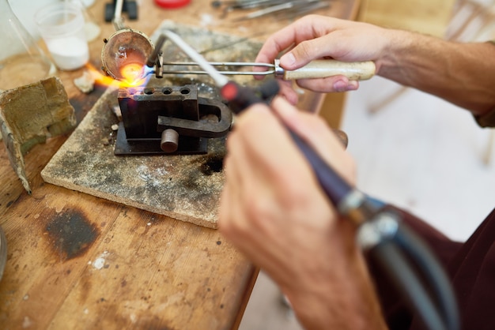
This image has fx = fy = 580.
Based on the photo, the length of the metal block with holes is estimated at 4.8 inches.
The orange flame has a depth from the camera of 25.8 inches.
